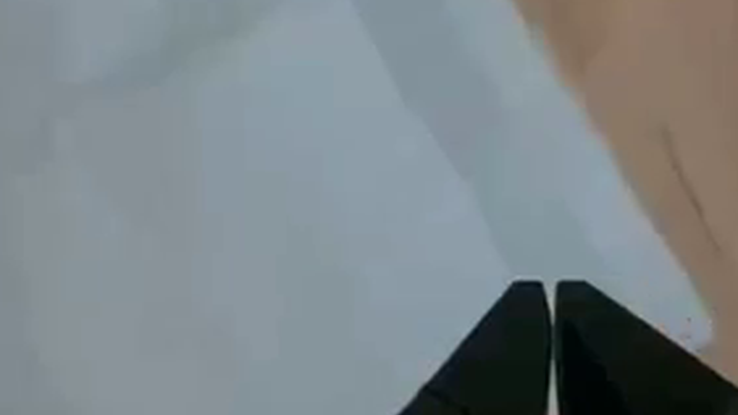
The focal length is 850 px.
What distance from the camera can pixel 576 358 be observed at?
85 millimetres

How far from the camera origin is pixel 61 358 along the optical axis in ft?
0.634

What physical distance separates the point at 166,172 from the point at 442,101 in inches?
2.57

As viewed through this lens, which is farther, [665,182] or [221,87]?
[221,87]

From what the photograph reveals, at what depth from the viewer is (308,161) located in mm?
197

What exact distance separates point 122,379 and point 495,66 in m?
0.108

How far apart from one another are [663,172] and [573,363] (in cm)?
11.2

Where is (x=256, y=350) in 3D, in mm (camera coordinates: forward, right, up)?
(187, -23, -30)

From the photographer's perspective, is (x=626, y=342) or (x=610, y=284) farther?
(x=610, y=284)

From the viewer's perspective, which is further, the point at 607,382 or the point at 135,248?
the point at 135,248

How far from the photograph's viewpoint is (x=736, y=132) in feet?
0.608

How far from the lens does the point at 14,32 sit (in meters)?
0.216

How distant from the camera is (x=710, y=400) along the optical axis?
69 millimetres

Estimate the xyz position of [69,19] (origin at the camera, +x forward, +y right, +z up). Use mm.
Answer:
(215, -73, 46)

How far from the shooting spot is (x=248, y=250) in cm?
19.4

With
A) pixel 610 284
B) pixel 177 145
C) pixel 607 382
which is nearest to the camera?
pixel 607 382

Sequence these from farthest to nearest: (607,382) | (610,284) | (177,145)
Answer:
(177,145) → (610,284) → (607,382)

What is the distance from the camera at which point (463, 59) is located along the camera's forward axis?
19.8 centimetres

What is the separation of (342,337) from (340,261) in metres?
0.017

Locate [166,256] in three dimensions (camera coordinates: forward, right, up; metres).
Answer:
(0.196, -0.044, -0.010)

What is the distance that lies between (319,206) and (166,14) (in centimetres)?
6.3

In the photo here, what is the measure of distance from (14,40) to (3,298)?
63 mm

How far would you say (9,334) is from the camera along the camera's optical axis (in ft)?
0.644
